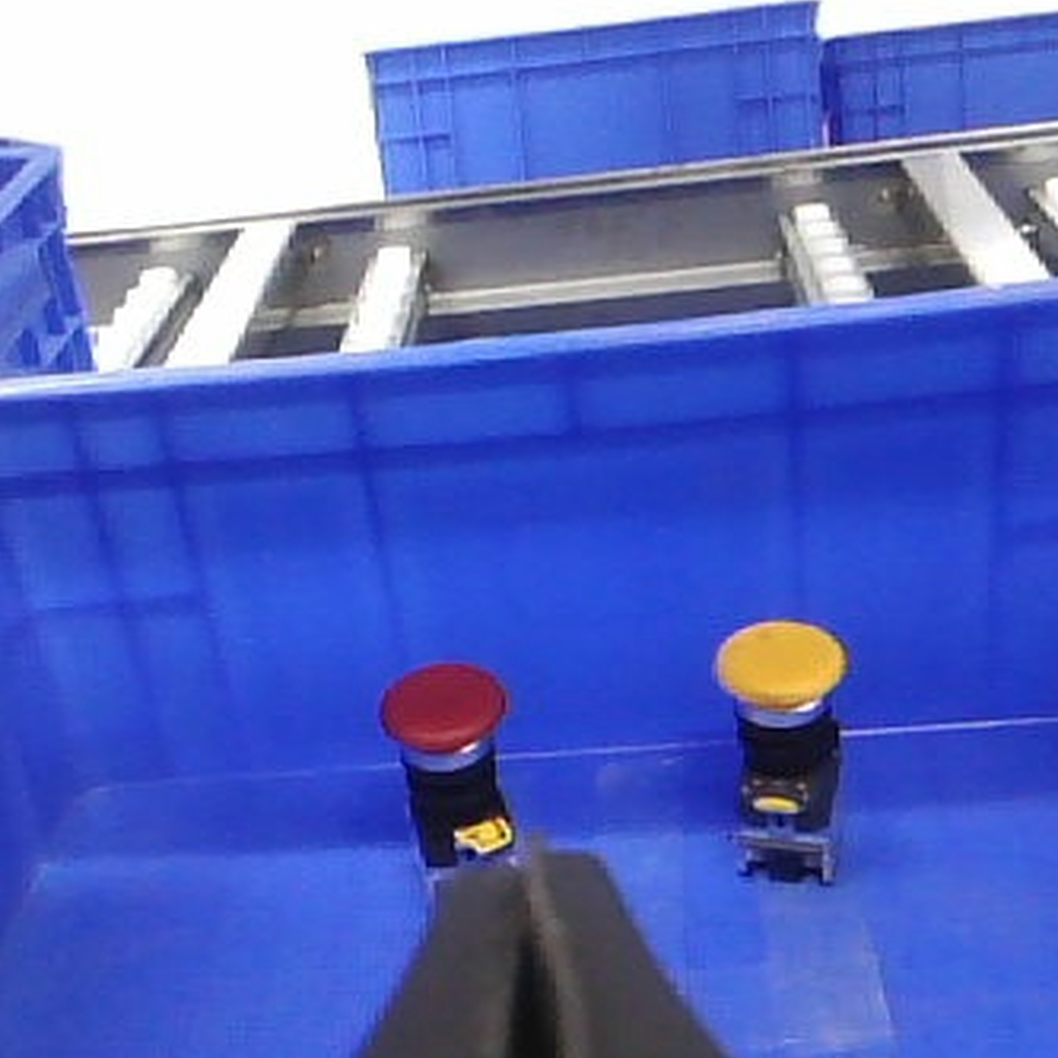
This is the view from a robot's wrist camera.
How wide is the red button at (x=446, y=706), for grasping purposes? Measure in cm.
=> 3.8 cm
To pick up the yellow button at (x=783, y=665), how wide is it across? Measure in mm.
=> 38 mm
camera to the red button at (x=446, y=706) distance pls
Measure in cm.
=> 47.3 cm
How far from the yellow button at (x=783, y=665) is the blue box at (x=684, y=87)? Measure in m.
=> 1.113 m
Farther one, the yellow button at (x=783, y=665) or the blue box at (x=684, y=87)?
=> the blue box
